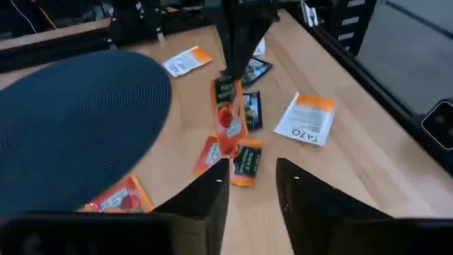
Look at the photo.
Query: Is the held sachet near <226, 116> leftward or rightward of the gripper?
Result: left
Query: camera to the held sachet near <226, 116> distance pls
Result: around 244mm
